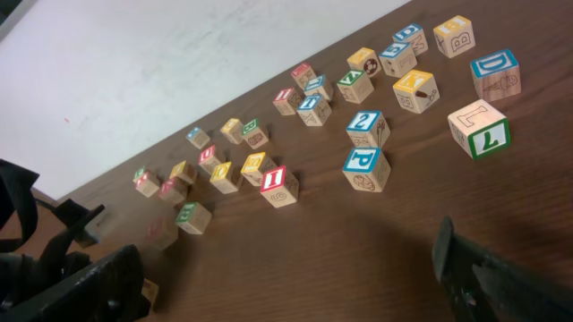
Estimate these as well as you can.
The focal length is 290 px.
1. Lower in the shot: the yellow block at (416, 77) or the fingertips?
The fingertips
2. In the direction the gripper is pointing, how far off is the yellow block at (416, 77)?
Roughly 9.4 in
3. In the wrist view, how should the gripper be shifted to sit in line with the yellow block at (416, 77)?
Right by 5.4 in; up by 1.0 in
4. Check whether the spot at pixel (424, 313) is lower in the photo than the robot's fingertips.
Yes
